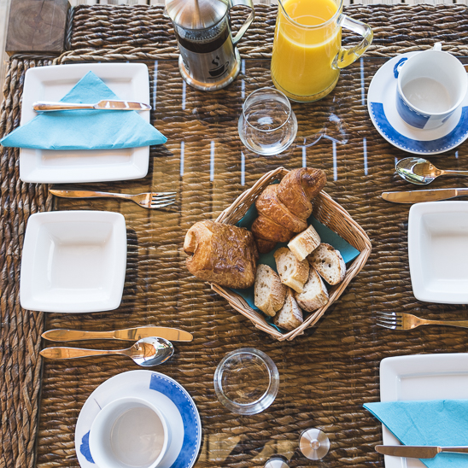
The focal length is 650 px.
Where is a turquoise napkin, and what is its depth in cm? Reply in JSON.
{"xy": [459, 430], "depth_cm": 85.4}
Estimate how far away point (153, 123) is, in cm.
97.8
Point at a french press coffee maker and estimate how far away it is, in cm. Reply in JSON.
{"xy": [204, 23], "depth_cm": 82.8}
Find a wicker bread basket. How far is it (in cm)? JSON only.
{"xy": [324, 217], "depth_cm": 87.9}
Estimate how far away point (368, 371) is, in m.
0.896
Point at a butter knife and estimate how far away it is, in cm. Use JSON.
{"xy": [117, 334], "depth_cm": 89.1}
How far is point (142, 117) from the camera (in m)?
0.964
